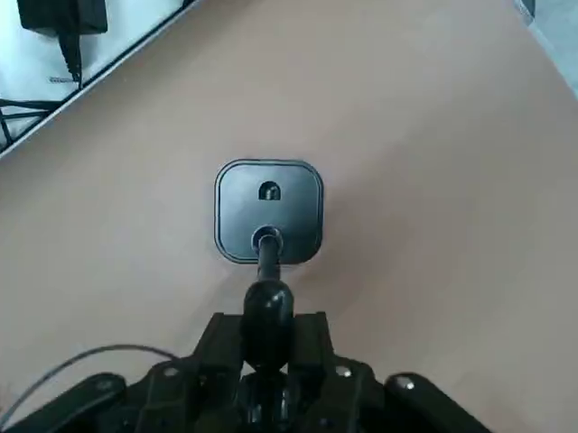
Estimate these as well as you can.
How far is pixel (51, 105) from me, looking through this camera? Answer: 15.7 inches
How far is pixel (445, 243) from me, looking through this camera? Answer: 17.3 inches
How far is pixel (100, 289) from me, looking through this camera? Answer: 16.2 inches
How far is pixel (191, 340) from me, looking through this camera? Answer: 16.6 inches
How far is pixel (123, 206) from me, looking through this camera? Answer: 16.1 inches
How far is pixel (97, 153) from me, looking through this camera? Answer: 15.9 inches
